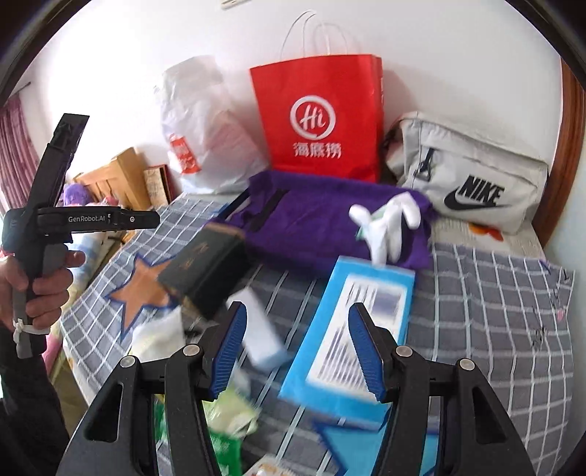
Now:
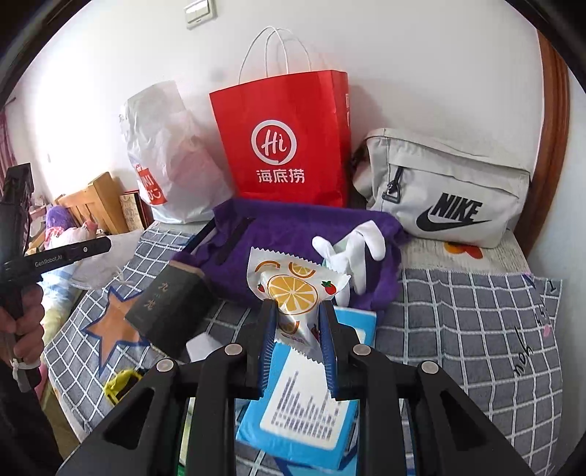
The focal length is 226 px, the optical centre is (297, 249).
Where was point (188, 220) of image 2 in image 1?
[220, 190]
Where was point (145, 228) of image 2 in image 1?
[171, 201]
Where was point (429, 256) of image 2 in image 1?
[455, 234]
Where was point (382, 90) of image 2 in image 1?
[413, 78]
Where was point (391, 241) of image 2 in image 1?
[423, 215]
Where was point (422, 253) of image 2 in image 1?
[448, 231]
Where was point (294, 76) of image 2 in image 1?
[335, 57]
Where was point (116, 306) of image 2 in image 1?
[143, 271]
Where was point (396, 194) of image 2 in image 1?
[426, 173]
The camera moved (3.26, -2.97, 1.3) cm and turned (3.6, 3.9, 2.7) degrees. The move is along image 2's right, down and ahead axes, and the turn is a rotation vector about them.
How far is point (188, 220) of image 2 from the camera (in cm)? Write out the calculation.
In image 1: (220, 190)
Lens distortion: too large to triangulate
Depth by eye: about 46.1 cm
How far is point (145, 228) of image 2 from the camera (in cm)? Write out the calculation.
In image 1: (171, 201)
Lens distortion: too large to triangulate
Depth by eye: about 78.4 cm
